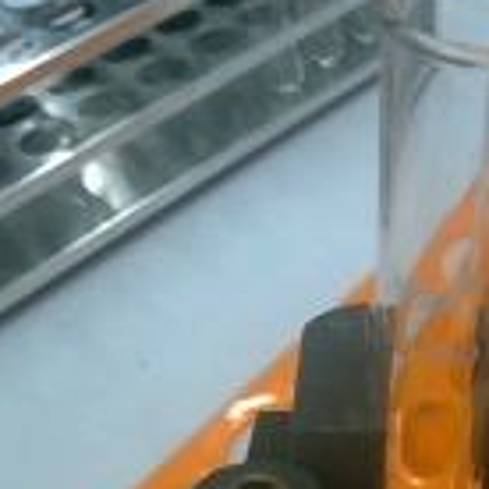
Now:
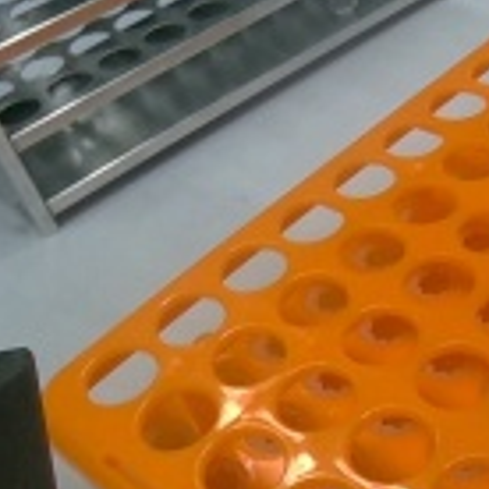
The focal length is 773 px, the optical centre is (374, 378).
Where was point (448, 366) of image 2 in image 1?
out of view
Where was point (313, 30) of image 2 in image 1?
[247, 115]
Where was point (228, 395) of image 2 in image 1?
out of view
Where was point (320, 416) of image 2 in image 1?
out of view
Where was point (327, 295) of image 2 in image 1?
out of view
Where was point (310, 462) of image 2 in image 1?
out of view
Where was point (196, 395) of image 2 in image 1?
out of view
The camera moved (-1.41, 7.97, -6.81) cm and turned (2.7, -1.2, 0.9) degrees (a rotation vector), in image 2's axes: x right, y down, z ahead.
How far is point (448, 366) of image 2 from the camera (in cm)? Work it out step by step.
Match in image 1: out of view, so can't triangulate
Depth ~ 17.9 cm
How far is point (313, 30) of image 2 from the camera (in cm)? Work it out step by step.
Match in image 1: (247, 115)
Lens distortion: small
Without the rotation = (247, 115) rotated by (-2.7, 1.2, -0.9) degrees = (262, 158)
Disparity in y = 158 - 30 = 128 px
Pixels from centre = 158 - 378 = -220 px
Depth = (focal length * move down - pixels from centre * move ahead) / disparity = (773 * 7.97 - (-220) * (-6.81)) / 128 = (6160.81 - 1498.2) / 128 = 4662.61 / 128 = 36.4 cm
